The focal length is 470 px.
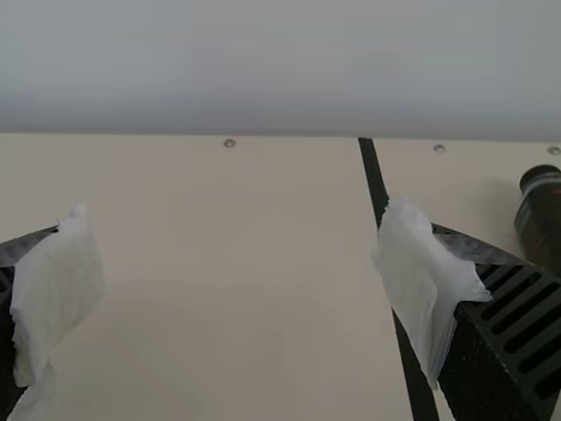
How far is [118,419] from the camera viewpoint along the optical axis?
32.4 cm

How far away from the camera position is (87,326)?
381 mm

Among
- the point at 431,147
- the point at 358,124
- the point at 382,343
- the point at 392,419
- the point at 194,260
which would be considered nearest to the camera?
the point at 392,419

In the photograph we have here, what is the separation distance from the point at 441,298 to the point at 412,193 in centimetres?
44.7

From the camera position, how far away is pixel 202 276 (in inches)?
16.75

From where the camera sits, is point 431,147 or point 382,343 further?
point 431,147

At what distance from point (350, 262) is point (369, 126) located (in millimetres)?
262

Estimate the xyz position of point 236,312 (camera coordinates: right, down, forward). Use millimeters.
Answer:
(-38, 86, 396)

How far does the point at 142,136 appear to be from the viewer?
23.50 inches

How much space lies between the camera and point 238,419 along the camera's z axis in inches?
12.83

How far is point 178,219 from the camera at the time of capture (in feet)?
1.577

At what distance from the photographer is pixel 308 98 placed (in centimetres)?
61.7

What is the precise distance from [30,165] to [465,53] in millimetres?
534

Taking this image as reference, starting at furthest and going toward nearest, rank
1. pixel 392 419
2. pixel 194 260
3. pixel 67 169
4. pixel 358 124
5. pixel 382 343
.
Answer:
1. pixel 358 124
2. pixel 67 169
3. pixel 194 260
4. pixel 382 343
5. pixel 392 419

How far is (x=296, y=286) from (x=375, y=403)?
0.122 m

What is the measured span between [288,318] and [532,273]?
32.1cm

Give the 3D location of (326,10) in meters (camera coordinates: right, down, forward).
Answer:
(0.052, -0.227, 0.549)

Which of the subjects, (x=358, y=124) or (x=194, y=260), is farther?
(x=358, y=124)

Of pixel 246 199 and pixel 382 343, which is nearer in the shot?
pixel 382 343

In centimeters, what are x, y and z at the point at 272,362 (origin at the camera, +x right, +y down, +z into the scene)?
(-0.7, 11.8, 36.1)

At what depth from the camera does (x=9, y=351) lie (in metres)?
0.083

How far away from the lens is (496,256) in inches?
3.60

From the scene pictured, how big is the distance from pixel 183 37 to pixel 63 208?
9.67 inches
